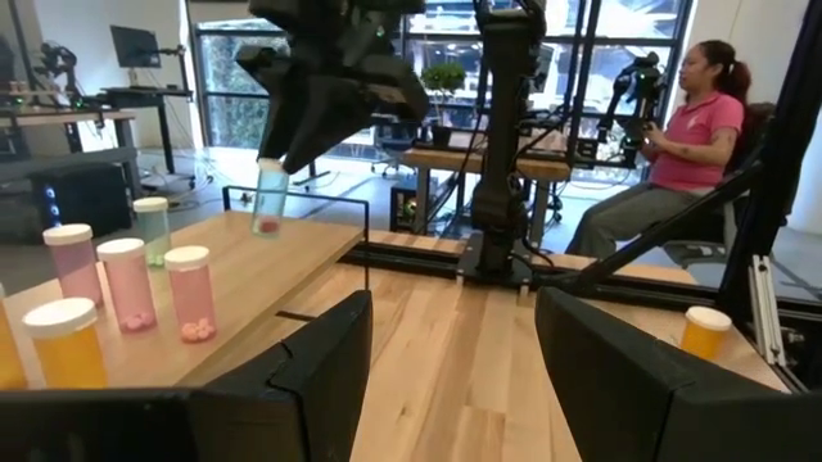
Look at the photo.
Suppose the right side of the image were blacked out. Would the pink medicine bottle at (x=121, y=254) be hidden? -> No.
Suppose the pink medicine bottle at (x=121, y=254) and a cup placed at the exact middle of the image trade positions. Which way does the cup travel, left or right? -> Left.
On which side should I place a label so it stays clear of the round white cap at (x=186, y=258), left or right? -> Right.
